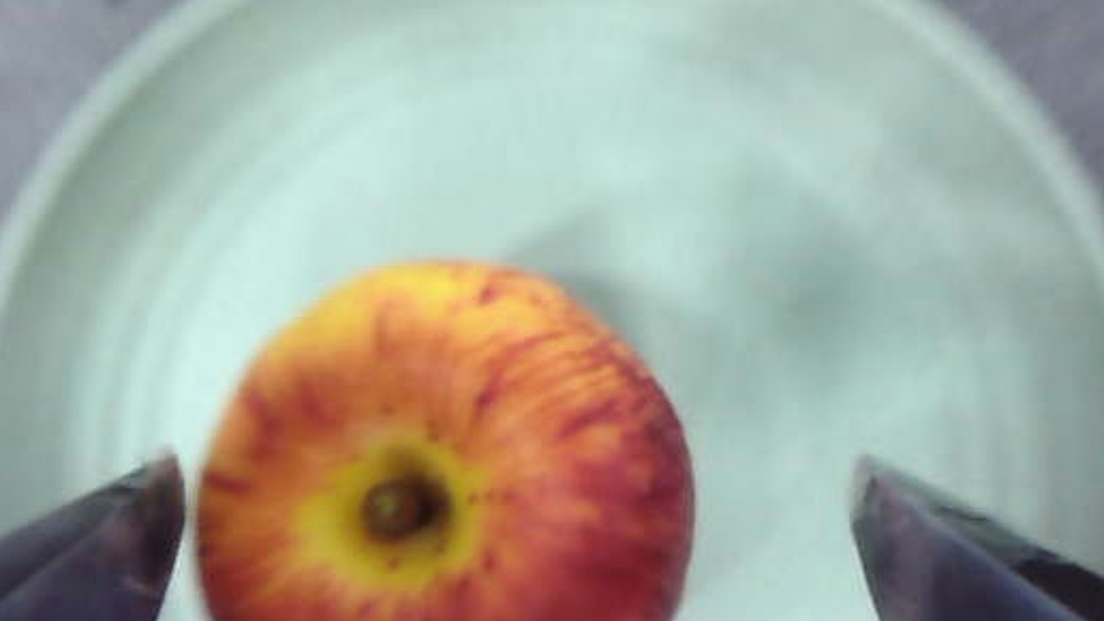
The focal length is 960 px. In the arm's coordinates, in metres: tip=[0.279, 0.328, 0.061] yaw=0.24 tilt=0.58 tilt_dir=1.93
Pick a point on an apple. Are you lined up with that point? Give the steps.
Apple: pixel (448, 491)
Going straight down, the gripper lands at: (523, 483)
Error right in the image ~ -0.008 m
Error up in the image ~ -0.001 m
Image right, in the arm's axes = (cos(yaw), sin(yaw)) = (cos(0.24), sin(0.24)) = (0.971, 0.238)
Image up, in the arm's axes = (-sin(yaw), cos(yaw)) = (-0.238, 0.971)
Move = error right * image right + error up * image up = -0.008 * (0.971, 0.238) + (-0.001) * (-0.238, 0.971) = (-0.008, -0.003) m
New position = tip + move = (0.279, 0.328) + (-0.008, -0.003) = (0.271, 0.325) m
Distance to move = sqrt((-0.008)**2 + (-0.003)**2) = 0.009 m
Lined up (within 0.02 m)? 0.009 < 0.02, so yes
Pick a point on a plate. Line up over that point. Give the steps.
Plate: pixel (651, 95)
Going straight down, the gripper lands at: (523, 483)
Error right in the image ~ 0.021 m
Error up in the image ~ 0.077 m
Image right, in the arm's axes = (cos(yaw), sin(yaw)) = (cos(0.24), sin(0.24)) = (0.971, 0.238)
Image up, in the arm's axes = (-sin(yaw), cos(yaw)) = (-0.238, 0.971)
Move = error right * image right + error up * image up = 0.021 * (0.971, 0.238) + 0.077 * (-0.238, 0.971) = (0.002, 0.080) m
New position = tip + move = (0.279, 0.328) + (0.002, 0.080) = (0.281, 0.408) m
Distance to move = sqrt(0.002**2 + 0.080**2) = 0.080 m
Lined up to begin with (within 0.02 m)? 0.080 >= 0.02, so no
